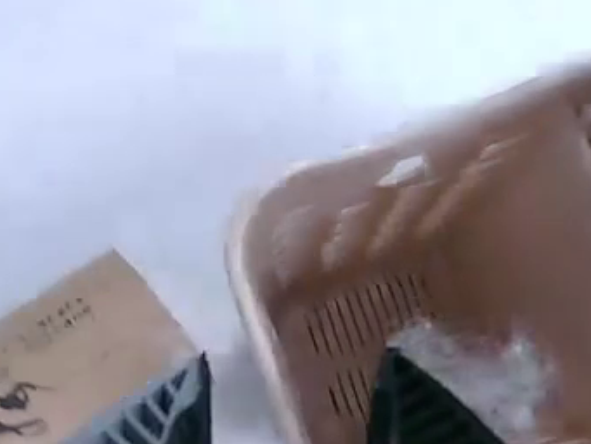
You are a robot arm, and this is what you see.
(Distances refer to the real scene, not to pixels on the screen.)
The distance of the spot at (210, 300) from the spot at (23, 287) is about 7 centimeters.
Looking through the camera, the spot at (38, 309) is about 23 centimeters away.
The estimated depth of the spot at (23, 287) from the camera is 30 centimeters.
The spot at (226, 18) appears at a camera distance of 33 centimeters.
In this image, the depth of the spot at (210, 300) is roughly 30 centimeters.
The spot at (23, 236) appears at a camera distance of 31 centimeters.
From where the picture was taken, the spot at (290, 316) is about 29 centimeters away.
The spot at (214, 2) sits 33 centimeters from the camera.
